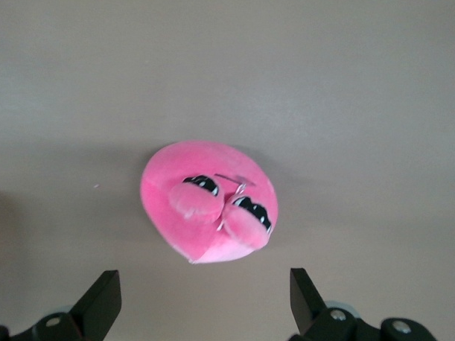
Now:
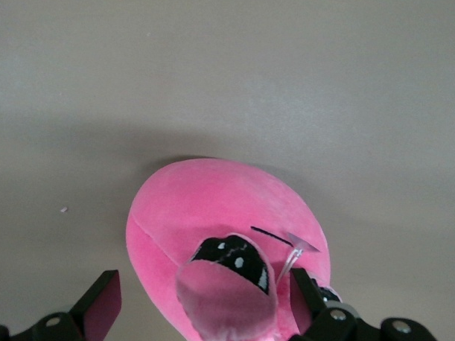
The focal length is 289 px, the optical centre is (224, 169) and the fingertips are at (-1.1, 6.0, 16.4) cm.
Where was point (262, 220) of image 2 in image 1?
[222, 170]
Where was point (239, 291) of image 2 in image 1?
[200, 194]
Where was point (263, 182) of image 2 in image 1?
[226, 151]
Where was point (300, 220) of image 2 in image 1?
[250, 172]
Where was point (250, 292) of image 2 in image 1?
[206, 195]
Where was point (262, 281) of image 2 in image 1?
[214, 192]
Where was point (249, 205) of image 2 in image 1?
[214, 162]
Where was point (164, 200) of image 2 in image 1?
[163, 163]
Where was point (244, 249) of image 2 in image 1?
[206, 179]
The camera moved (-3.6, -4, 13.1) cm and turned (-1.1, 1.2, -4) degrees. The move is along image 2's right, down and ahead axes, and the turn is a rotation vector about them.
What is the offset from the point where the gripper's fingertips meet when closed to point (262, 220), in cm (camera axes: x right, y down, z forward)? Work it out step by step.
Match in image 1: (222, 170)
Lens distortion: small
With the camera's turn undone = (222, 170) rotated by (1.1, -1.2, 4) degrees = (216, 164)
Shift in y = 164 - 220 = -56 px
Pixels from centre = 164 - 169 = -5 px
Depth = (focal length * move down - pixels from centre * move ahead) / shift = (289 * (-4) - (-5) * 13.1) / (-56) = (-1156 - (-65.5)) / (-56) = -1090.5 / (-56) = 19.5 cm
Right of the camera = (x - centre x) * depth / focal length = (262 - 224) * 19.5 / 289 = 2.6 cm
Down from the camera = (y - centre y) * depth / focal length = (220 - 169) * 19.5 / 289 = 3.4 cm
Offset = (right, down, depth) - fingertips = (2.6, 3.4, 19.5) - (-1.1, 6.0, 16.4) = (3.7, -2.6, 3.1) cm
Between the fingers? no
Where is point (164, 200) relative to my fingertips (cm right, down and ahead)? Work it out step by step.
Match in image 1: (163, 163)
Lens distortion: small
With the camera's turn undone = (163, 163) rotated by (1.1, -1.2, 4) degrees = (157, 153)
Shift in y = 153 - 200 = -47 px
Pixels from centre = 153 - 169 = -16 px
Depth = (focal length * move down - pixels from centre * move ahead) / shift = (289 * (-4) - (-16) * 13.1) / (-47) = (-1156 - (-209.6)) / (-47) = -946.4 / (-47) = 20.1 cm
Right of the camera = (x - centre x) * depth / focal length = (164 - 224) * 20.1 / 289 = -4.2 cm
Down from the camera = (y - centre y) * depth / focal length = (200 - 169) * 20.1 / 289 = 2.2 cm
Offset = (right, down, depth) - fingertips = (-4.2, 2.2, 20.1) - (-1.1, 6.0, 16.4) = (-3.1, -3.8, 3.7) cm
Between the fingers? no
